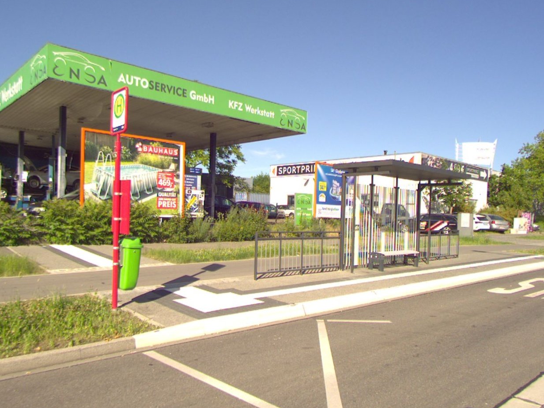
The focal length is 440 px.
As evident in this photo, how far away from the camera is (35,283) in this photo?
738cm

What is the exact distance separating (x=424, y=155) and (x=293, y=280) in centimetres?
3253

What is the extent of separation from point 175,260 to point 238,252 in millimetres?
2318

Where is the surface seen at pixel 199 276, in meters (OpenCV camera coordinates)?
(-1.50, 1.44, 8.97)

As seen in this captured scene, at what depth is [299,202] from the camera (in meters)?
21.2

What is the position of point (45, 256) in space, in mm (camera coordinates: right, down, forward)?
(-5555, 1245, 10328)

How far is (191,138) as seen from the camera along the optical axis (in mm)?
25906

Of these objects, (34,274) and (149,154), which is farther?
(149,154)

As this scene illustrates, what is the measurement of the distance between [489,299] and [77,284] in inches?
303

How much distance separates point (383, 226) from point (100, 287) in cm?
784

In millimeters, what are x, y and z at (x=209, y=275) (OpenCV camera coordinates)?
(-1295, 1440, 9006)

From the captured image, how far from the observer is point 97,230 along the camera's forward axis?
43.1 ft

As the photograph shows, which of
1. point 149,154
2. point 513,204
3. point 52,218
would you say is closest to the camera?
point 52,218

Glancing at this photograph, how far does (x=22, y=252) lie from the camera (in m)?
10.7

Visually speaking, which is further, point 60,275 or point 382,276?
point 382,276

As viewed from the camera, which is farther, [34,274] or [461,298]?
[461,298]

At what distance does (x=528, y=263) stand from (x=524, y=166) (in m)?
72.0

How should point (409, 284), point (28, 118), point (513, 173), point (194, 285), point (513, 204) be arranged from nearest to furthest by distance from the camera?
point (194, 285) < point (409, 284) < point (28, 118) < point (513, 204) < point (513, 173)

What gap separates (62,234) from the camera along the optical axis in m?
12.6

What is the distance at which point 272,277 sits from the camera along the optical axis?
9.28 m

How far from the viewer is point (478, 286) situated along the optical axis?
10.4 meters

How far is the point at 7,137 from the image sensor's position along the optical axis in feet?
89.2

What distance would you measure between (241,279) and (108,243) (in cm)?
648
